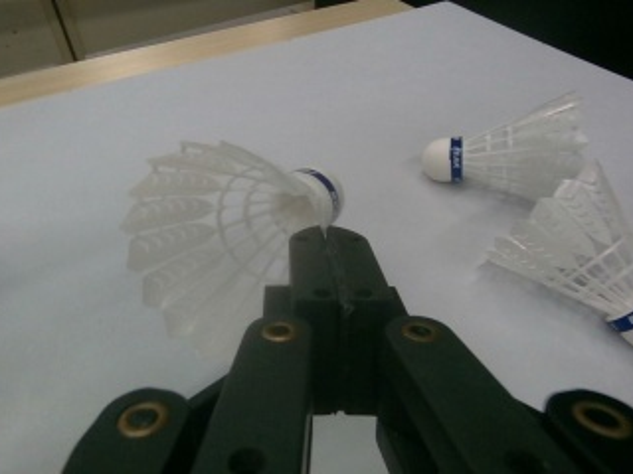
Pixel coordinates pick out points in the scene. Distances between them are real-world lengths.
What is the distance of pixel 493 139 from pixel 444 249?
6.9 centimetres

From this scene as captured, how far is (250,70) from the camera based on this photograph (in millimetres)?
361

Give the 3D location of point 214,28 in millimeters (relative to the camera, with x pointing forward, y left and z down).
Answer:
(1483, 360, -735)

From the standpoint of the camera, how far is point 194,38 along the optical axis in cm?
44.9

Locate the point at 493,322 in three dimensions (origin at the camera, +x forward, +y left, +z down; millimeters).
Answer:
(203, -81, 40)

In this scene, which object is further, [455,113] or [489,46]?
[489,46]

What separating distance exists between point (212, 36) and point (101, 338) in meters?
0.378

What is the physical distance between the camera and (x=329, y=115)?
31.9cm

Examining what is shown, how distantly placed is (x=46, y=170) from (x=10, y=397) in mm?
152

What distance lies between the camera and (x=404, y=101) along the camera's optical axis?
1.100 ft

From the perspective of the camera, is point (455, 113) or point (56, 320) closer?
point (56, 320)

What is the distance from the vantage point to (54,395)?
16.6cm

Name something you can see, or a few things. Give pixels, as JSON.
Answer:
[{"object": "shuttlecock", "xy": [230, 224]}]

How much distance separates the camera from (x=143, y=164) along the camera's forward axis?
269 mm

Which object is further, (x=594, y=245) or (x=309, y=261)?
(x=594, y=245)

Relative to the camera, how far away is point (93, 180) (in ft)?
0.838

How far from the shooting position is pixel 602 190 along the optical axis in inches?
7.37

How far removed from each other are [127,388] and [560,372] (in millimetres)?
182
